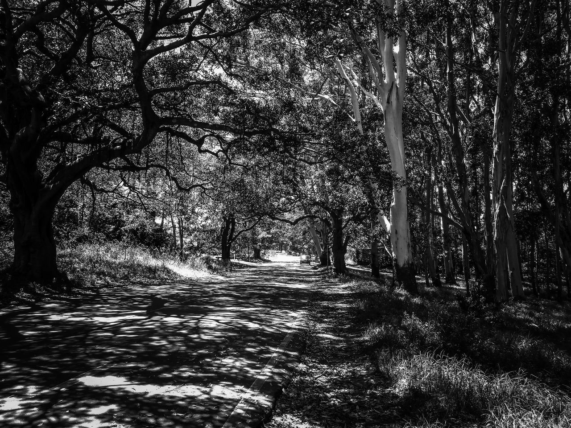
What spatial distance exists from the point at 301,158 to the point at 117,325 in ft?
35.7

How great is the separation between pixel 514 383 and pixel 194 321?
20.7ft

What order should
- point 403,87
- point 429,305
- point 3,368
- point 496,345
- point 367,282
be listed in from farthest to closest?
point 367,282
point 403,87
point 429,305
point 496,345
point 3,368

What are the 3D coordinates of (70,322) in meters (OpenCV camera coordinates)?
(-4.48, 2.26, 7.33)

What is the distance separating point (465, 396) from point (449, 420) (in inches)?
20.0

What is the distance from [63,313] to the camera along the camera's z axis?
8.20 meters

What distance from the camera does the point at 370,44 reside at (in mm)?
14930

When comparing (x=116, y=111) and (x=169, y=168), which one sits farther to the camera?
(x=169, y=168)

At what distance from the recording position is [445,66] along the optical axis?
14.8 metres

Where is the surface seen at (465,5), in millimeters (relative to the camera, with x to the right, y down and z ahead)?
(6618, -7668, 12953)

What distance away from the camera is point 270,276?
1077 inches

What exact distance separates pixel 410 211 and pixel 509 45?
12.6m

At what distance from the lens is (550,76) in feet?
46.0

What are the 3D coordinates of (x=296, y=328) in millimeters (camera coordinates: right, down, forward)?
(278, 2805, 8602)

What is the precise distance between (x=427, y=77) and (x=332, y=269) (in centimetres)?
1947

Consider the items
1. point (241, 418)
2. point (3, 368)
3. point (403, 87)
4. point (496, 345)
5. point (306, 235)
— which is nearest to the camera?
point (241, 418)

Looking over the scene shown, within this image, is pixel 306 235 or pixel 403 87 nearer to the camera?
pixel 403 87

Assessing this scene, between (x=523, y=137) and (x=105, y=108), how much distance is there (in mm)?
17645

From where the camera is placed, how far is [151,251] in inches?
993

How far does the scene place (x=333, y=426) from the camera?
3.90m

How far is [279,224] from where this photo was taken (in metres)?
47.2

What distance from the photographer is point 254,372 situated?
5223mm
